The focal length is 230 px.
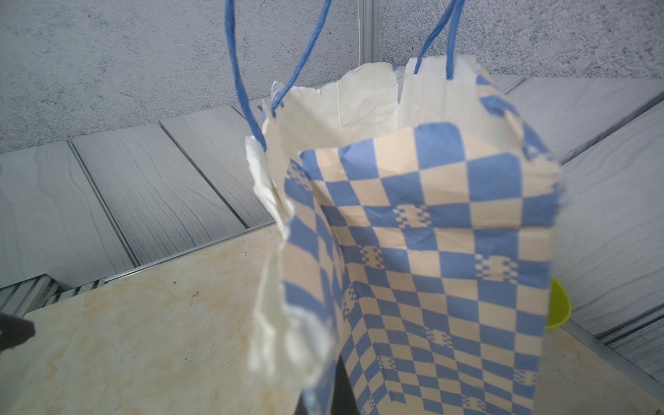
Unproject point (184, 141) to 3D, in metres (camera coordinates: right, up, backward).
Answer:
(-0.257, 0.131, -0.414)

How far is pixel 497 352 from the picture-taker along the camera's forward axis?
0.336 ft

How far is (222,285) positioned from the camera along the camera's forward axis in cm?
38.1

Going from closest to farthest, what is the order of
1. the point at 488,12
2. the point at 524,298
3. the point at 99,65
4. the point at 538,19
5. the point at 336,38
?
the point at 524,298 < the point at 538,19 < the point at 488,12 < the point at 99,65 < the point at 336,38

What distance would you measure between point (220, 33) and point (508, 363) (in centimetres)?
49.6

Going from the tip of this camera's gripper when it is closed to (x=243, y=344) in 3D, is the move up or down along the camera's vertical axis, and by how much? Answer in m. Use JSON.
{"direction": "down", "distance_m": 0.100}

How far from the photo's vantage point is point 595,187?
0.25m

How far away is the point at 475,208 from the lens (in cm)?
7.3

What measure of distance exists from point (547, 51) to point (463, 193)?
0.34 m

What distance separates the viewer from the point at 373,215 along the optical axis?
9.0 cm

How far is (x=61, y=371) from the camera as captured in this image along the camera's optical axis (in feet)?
0.99

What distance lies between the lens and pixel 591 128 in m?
0.25

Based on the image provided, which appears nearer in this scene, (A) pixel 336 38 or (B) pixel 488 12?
(B) pixel 488 12

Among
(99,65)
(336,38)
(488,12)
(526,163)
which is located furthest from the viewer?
(336,38)

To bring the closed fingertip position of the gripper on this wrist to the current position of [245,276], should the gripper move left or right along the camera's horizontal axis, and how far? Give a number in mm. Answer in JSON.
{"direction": "left", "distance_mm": 141}

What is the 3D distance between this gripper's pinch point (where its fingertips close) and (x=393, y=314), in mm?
39

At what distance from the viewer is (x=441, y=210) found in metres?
0.08

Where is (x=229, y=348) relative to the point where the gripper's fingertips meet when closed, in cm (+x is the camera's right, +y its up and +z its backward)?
(-12.9, -10.4, -20.8)

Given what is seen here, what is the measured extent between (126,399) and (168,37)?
45.5 cm

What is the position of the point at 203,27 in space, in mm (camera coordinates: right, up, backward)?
(-191, 276, -356)

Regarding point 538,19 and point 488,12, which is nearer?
point 538,19

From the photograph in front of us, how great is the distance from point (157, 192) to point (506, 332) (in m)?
0.52

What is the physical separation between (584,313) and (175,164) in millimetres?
632

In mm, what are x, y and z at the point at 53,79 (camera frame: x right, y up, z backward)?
(-381, 184, -322)

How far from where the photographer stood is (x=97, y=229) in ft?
1.39

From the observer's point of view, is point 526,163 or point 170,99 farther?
point 170,99
